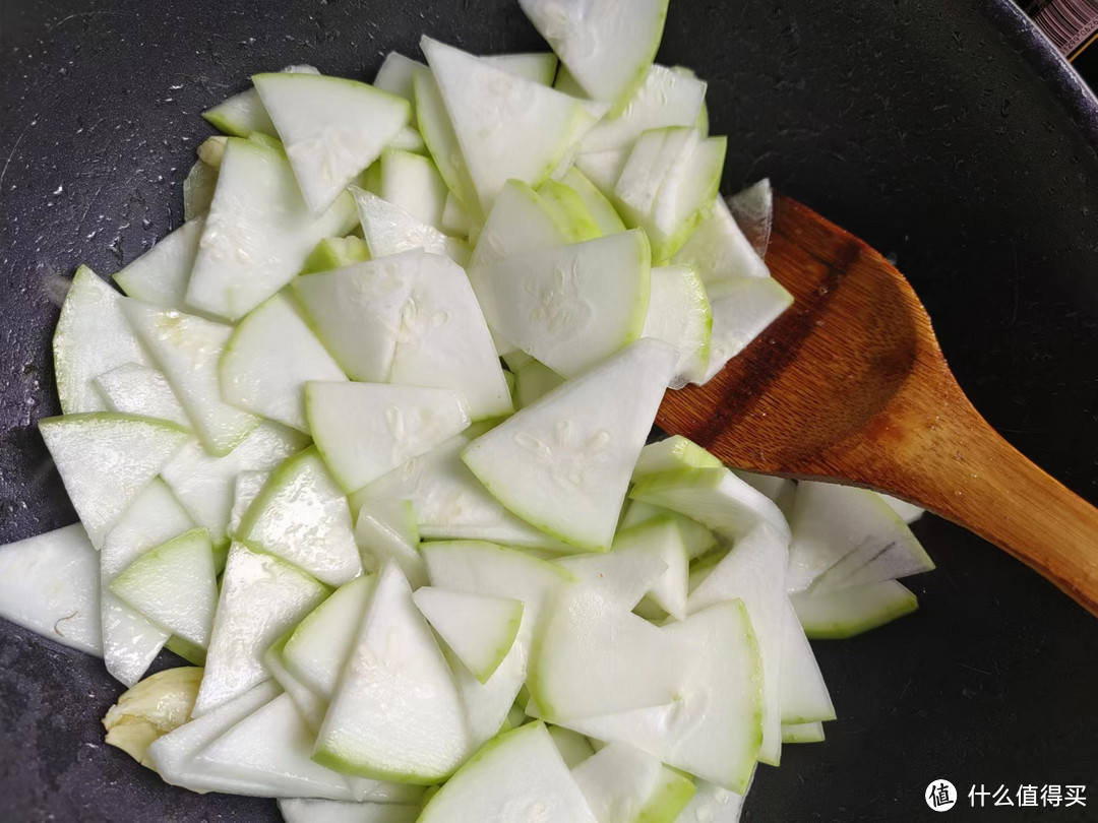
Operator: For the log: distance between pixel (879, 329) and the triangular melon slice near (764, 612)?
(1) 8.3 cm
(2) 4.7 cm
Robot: (1)
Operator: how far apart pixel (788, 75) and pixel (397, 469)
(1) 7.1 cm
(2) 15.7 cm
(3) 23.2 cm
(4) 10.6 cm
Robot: (2)
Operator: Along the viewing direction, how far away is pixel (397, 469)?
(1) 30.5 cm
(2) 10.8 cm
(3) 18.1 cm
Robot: (1)
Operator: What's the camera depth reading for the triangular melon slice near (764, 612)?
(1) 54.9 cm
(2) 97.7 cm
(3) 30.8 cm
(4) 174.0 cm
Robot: (3)
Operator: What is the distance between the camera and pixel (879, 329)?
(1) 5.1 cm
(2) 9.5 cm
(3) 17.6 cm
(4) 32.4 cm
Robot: (4)
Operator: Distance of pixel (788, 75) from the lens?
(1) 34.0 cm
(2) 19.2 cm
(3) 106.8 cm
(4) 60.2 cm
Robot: (1)
